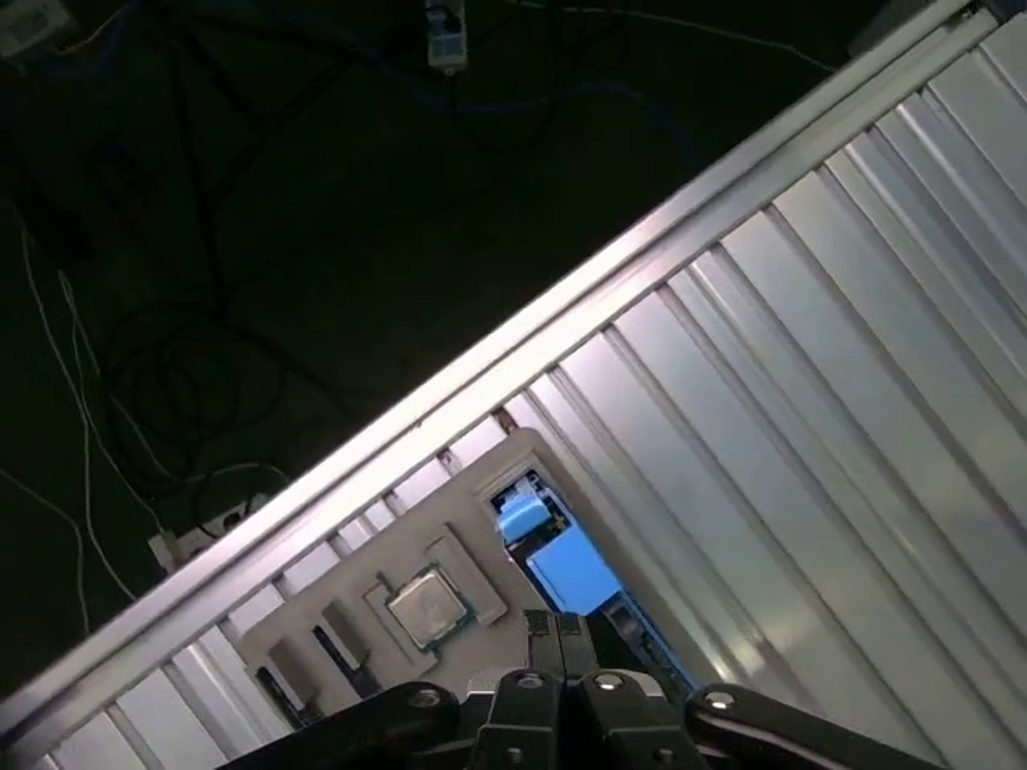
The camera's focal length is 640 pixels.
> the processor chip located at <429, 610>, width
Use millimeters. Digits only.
33
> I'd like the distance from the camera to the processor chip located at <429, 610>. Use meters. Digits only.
0.344
